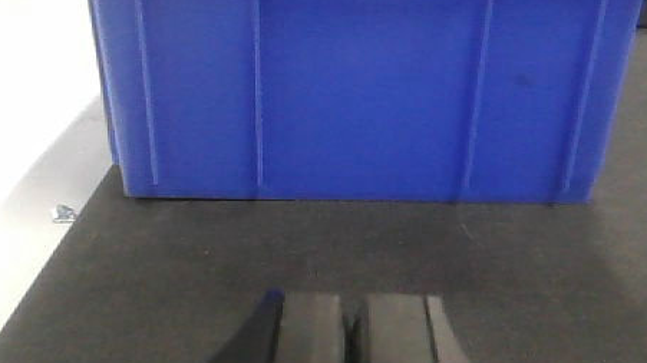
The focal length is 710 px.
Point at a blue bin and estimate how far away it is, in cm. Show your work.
Position in the image: (306, 42)
Edge pixels: (96, 39), (628, 48)
Apparent span = √((628 − 96)² + (48 − 39)²) = 532 px
Real span ≈ 31.6 cm
Depth = focal length × real span / apparent span = 710 × 31.6 / 532 = 42.2 cm
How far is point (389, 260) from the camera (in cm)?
40.2
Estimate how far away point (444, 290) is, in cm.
37.8
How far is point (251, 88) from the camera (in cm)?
42.5
